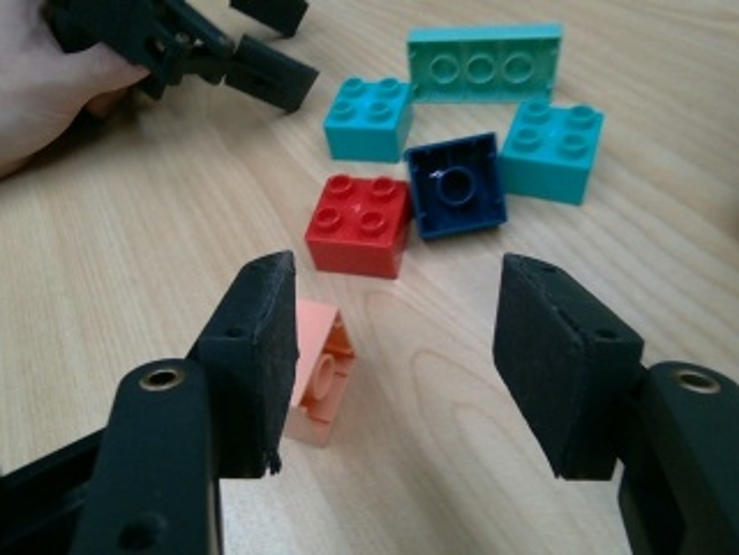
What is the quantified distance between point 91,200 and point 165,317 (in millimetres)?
93

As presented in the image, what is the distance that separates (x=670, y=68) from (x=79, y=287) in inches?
10.83

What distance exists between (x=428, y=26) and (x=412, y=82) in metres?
0.07

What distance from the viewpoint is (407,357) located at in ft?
0.54

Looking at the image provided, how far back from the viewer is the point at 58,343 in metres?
0.19

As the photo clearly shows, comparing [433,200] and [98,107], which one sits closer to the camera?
[433,200]

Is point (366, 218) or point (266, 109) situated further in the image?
point (266, 109)

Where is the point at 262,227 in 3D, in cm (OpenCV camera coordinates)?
(-4.5, -2.1, 20.8)

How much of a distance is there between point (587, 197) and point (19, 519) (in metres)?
0.19

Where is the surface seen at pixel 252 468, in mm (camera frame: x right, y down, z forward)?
(-18, 30, 77)

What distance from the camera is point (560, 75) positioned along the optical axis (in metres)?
0.24

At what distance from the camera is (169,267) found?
204 millimetres

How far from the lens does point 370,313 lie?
0.17 metres

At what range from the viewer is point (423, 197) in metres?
0.18

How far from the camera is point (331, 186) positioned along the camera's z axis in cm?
18.3

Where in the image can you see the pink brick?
(322, 371)

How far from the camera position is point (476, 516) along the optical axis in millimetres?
132

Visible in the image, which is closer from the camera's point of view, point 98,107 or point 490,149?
point 490,149
